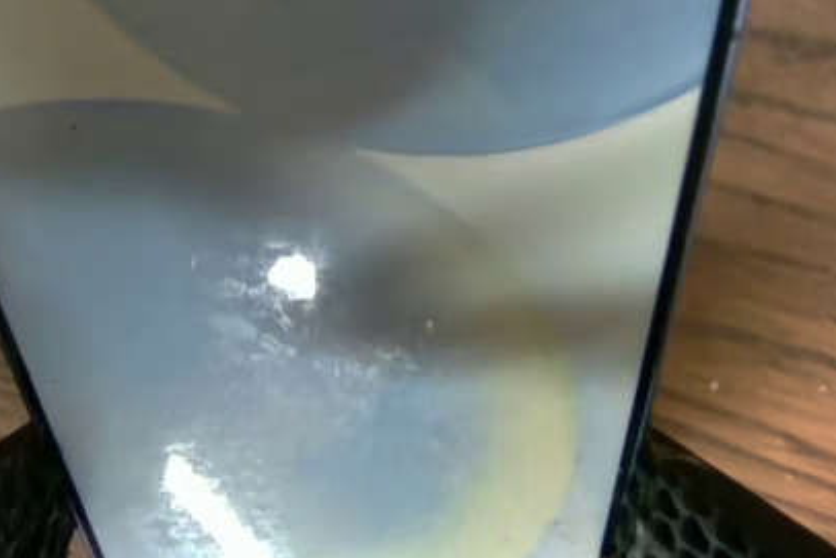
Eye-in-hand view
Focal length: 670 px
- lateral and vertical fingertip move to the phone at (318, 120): Left: 0.1in / up: 2.1in
